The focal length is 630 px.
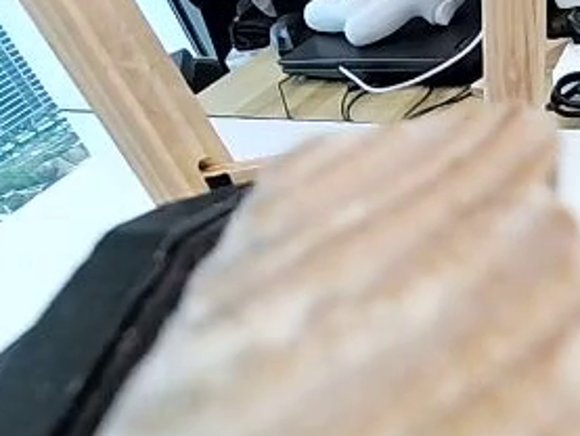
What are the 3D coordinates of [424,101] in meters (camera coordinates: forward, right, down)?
(0.568, 0.121, -0.107)

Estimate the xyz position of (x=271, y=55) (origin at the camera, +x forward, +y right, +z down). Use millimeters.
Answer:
(845, -25, -213)

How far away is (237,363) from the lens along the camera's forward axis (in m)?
0.072

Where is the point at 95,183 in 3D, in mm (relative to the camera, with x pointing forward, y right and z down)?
(690, -187, -37)

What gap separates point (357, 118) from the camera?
1.960 feet

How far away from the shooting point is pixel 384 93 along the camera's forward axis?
0.614m

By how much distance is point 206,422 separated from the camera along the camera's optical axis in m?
0.069

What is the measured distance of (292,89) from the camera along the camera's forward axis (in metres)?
0.716

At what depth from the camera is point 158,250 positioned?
0.075 metres

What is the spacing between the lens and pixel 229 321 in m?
0.075

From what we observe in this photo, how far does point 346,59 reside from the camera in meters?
0.656

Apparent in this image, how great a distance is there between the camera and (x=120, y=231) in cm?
7.9
